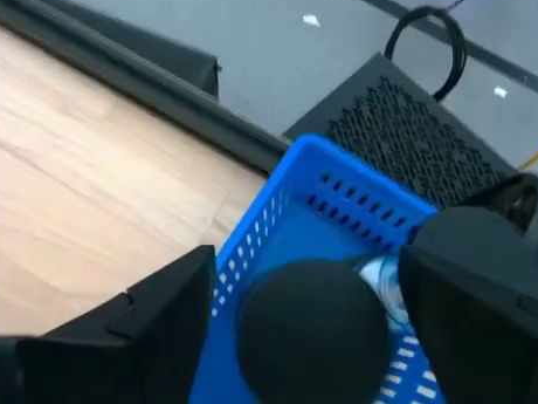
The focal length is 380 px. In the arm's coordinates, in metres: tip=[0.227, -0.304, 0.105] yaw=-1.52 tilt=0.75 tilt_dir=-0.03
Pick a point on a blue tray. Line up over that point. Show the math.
Blue tray: pixel (331, 211)
Spot straight below the gripper: (301, 265)
Offset right in the image ≈ 0.031 m
Offset up in the image ≈ 0.046 m
Image right, in the arm's axes = (cos(yaw), sin(yaw)) = (cos(-1.52), sin(-1.52)) = (0.051, -0.999)
Image up, in the arm's axes = (-sin(yaw), cos(yaw)) = (0.999, 0.051)
Move = offset right · image right + offset up · image up = 0.031 · (0.051, -0.999) + 0.046 · (0.999, 0.051) = (0.048, -0.029) m
New position = tip + move = (0.227, -0.304) + (0.048, -0.029) = (0.275, -0.333) m
Length of the move = √(0.048² + (-0.029)²) = 0.056 m
Lined up before the move (within 0.02 m)? 0.056 ≥ 0.02, so no
